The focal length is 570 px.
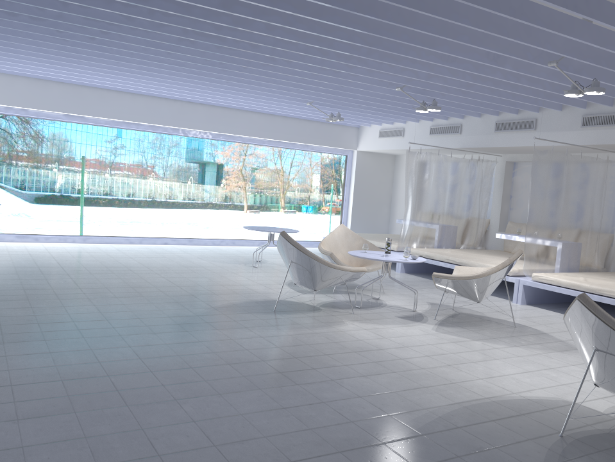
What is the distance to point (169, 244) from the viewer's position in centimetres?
983

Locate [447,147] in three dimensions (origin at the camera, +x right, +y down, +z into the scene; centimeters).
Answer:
(220, -130, 891)

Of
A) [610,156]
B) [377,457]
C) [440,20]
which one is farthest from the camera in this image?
[610,156]

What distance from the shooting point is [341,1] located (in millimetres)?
4004

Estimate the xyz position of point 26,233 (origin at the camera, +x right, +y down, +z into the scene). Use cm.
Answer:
(-501, 4, 1017)

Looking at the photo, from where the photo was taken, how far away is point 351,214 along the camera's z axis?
11546mm

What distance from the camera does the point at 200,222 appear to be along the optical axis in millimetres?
11800

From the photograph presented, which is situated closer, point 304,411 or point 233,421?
point 233,421

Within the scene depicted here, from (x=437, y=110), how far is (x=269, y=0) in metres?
3.41

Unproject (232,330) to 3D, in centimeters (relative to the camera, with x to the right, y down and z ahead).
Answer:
(-60, 79, 454)

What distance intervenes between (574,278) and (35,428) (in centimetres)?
578

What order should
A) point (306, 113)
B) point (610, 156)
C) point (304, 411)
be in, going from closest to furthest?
point (304, 411) → point (610, 156) → point (306, 113)

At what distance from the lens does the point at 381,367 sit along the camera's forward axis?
387 centimetres

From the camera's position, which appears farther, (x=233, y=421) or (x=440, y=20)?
(x=440, y=20)

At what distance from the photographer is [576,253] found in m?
7.25

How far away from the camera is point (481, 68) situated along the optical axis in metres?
5.72

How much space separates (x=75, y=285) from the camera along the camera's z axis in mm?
5802

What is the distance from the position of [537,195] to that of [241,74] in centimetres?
387

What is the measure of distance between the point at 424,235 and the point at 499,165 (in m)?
1.98

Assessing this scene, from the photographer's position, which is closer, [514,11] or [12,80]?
[514,11]

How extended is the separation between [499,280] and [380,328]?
1.33 m

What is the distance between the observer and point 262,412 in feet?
9.68

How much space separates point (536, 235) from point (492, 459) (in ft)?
15.6
